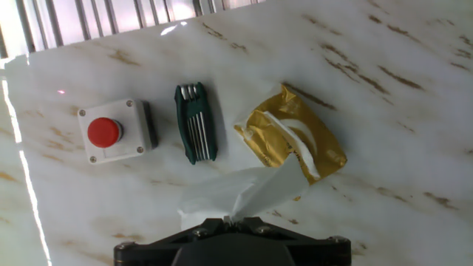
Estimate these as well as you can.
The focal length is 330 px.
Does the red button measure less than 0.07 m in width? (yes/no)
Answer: Yes
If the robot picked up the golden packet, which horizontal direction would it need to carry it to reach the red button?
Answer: Left
